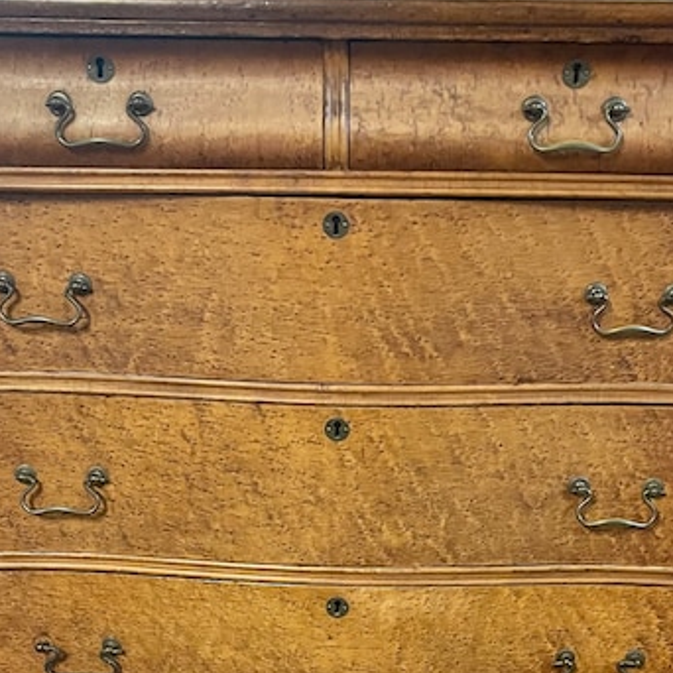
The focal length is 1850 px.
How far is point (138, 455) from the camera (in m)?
1.768
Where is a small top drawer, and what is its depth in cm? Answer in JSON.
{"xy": [575, 107], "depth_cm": 162.5}
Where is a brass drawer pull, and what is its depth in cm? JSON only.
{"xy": [130, 109], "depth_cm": 163.1}
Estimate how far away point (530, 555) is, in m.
1.790
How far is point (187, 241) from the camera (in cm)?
168.6
